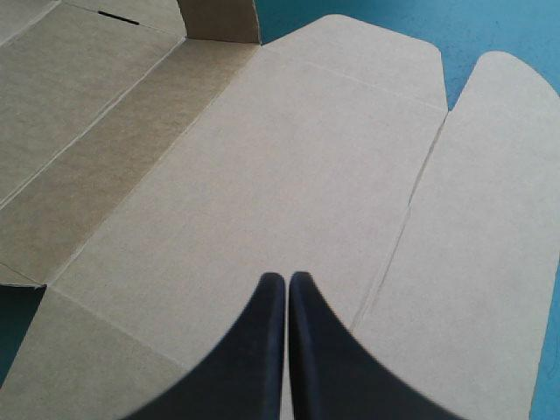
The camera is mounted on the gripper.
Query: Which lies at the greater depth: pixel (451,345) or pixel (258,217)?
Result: pixel (258,217)
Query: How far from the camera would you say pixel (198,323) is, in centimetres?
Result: 27.0 centimetres
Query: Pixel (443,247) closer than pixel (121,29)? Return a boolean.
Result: true
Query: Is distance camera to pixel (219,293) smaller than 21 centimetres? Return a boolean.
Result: false
